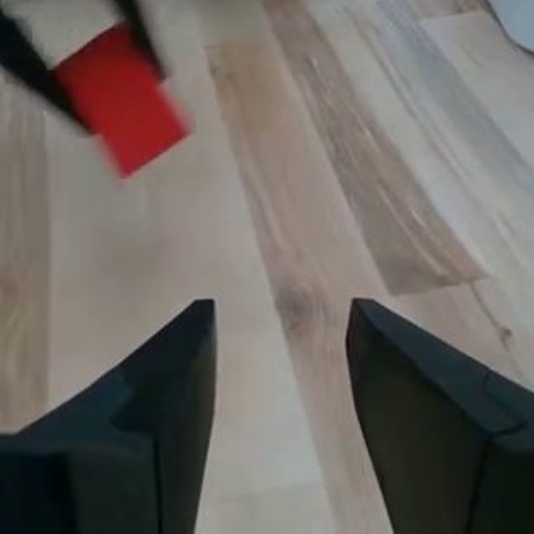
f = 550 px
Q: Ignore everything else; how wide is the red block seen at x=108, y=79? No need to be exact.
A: 29 mm
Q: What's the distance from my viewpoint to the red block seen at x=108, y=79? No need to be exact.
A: 195 mm
